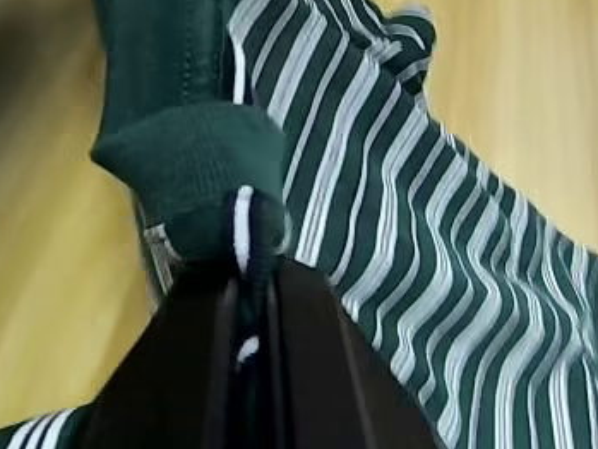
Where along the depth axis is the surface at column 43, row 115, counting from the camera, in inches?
I'd estimate 7.1 inches.

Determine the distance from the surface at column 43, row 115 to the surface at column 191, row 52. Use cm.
That's roughly 10.8 centimetres.

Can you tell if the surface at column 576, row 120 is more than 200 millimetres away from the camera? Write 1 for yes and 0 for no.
1

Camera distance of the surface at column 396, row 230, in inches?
About 10.0 inches from the camera.

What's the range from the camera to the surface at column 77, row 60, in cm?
Somewhere near 19.4 centimetres.

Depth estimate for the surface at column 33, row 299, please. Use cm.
About 16.0 centimetres from the camera.

